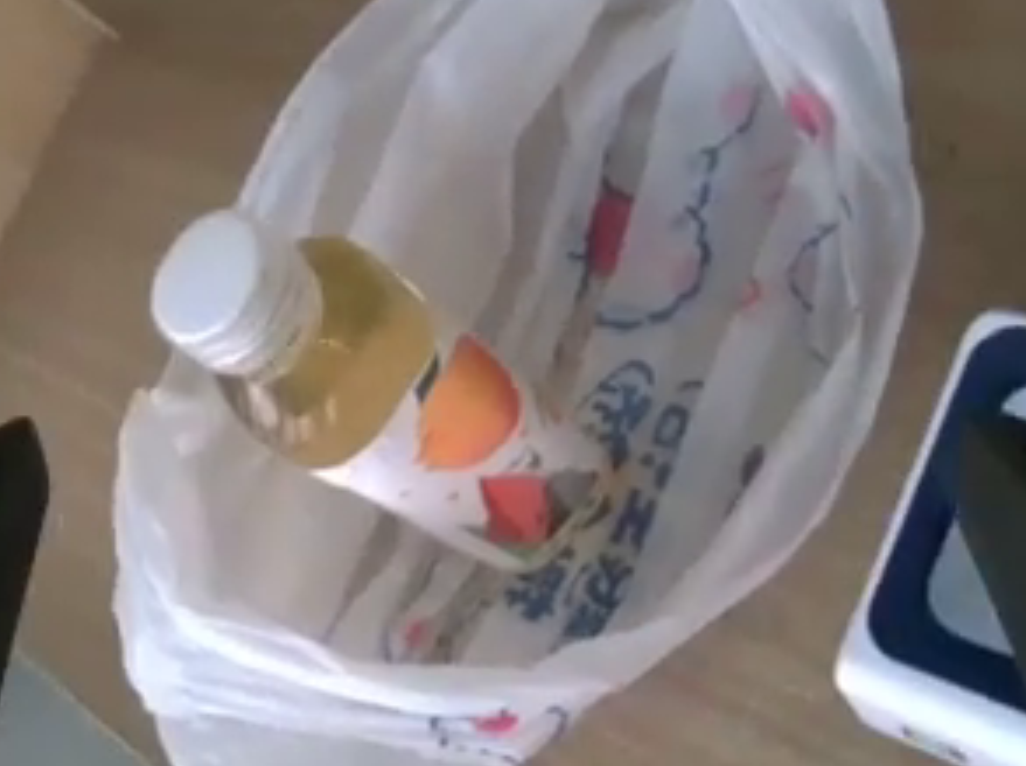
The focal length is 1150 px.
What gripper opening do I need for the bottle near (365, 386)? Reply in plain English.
Close to 57 mm.
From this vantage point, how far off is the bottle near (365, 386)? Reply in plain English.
Around 313 mm.
